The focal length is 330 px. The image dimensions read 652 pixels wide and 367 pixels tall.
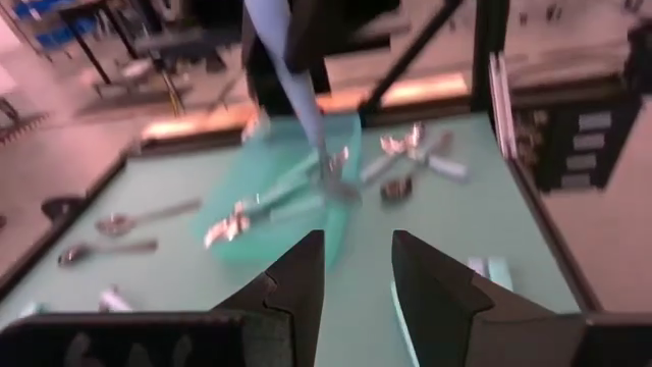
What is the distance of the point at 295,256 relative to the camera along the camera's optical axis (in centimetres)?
8.4

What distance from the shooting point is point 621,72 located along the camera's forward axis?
0.538m

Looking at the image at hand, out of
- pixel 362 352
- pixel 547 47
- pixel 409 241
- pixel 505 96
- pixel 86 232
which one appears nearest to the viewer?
pixel 409 241

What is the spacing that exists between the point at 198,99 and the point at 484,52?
129.57 inches

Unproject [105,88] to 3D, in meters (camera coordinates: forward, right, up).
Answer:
(4.109, -2.812, 1.240)

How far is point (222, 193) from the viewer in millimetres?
545

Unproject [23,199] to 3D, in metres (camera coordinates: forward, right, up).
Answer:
(2.517, -2.352, -0.096)

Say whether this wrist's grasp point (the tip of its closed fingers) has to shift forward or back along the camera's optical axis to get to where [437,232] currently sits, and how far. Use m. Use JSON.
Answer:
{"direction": "forward", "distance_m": 0.288}

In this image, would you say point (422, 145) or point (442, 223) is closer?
point (442, 223)

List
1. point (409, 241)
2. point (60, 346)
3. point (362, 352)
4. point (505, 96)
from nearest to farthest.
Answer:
point (60, 346) → point (409, 241) → point (362, 352) → point (505, 96)

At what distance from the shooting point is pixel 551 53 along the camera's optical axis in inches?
97.05

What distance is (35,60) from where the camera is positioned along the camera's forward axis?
5177 millimetres

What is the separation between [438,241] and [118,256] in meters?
0.455

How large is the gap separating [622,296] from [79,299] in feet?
4.681

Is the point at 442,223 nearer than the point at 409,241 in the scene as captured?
No

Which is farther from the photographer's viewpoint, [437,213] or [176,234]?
[176,234]

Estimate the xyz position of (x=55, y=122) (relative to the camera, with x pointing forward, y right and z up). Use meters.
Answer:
(3.638, -3.049, 0.713)

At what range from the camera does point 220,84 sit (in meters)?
3.468

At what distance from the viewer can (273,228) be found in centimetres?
45.9

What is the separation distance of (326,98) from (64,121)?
13.653ft

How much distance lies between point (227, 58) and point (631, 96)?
407.1 centimetres

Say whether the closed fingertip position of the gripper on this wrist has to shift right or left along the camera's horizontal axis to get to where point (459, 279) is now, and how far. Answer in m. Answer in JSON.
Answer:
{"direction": "right", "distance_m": 0.018}

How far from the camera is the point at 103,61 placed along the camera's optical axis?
165.52 inches

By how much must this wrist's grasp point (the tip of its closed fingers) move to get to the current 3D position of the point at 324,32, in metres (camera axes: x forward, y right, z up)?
(0.025, -0.012, 0.083)

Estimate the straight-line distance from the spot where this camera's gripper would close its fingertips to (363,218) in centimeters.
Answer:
33.3

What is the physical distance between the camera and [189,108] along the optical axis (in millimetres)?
3180

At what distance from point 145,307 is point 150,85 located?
4277mm
